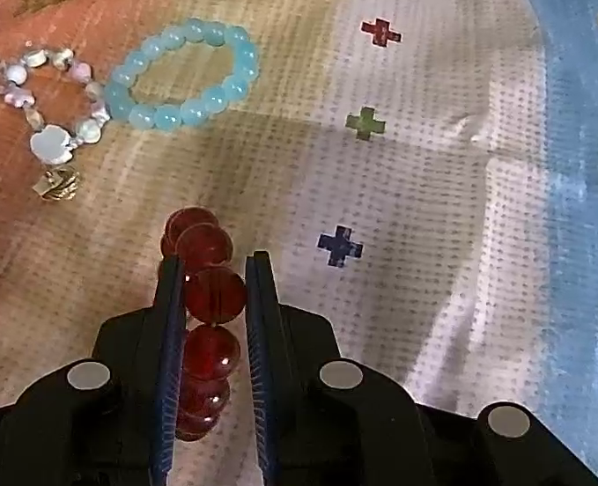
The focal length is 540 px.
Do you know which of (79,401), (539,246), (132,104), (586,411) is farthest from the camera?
(132,104)

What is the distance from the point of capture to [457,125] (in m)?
0.223

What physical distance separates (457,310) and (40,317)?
0.149 m

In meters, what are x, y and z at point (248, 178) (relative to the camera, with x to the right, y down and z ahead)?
(-0.019, -0.025, 0.209)

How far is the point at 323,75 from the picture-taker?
0.233 meters

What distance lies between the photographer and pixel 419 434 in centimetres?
7.3

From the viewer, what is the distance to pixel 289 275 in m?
0.193

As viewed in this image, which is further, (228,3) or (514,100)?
(228,3)

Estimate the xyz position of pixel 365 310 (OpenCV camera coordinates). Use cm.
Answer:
(2.4, 2.4, 18.8)

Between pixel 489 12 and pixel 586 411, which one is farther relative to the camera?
pixel 489 12

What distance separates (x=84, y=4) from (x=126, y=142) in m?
0.101

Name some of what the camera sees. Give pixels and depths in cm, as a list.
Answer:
- striped cloth [533,115]: 22.7 cm

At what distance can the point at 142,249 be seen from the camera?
0.638 feet

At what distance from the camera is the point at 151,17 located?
0.248 m

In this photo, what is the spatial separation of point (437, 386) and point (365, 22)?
6.80 inches

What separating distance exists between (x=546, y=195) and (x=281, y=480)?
0.593ft

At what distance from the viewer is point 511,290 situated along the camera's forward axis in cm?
19.3

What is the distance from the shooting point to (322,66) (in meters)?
0.235
